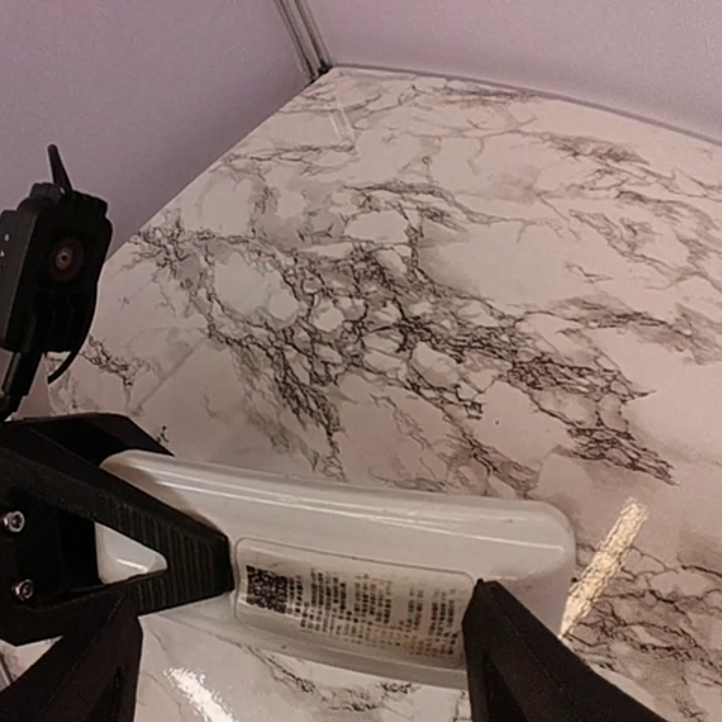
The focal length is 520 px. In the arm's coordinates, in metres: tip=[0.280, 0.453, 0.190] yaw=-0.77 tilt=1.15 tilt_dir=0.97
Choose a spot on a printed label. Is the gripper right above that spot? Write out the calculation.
Printed label: pixel (358, 605)
Spot straight below the gripper: (331, 628)
Error right in the picture ≈ 0.007 m
Error up in the picture ≈ 0.004 m
Picture right, in the arm's axes = (cos(yaw), sin(yaw)) = (cos(-0.77), sin(-0.77)) = (0.718, -0.696)
Picture up, in the arm's axes = (-sin(yaw), cos(yaw)) = (0.696, 0.718)
Move = error right · picture right + error up · picture up = 0.007 · (0.718, -0.696) + 0.004 · (0.696, 0.718) = (0.008, -0.002) m
New position = tip + move = (0.280, 0.453) + (0.008, -0.002) = (0.288, 0.451) m
Length of the move = √(0.008² + (-0.002)²) = 0.008 m
Lined up (within 0.02 m)? 0.008 < 0.02, so yes
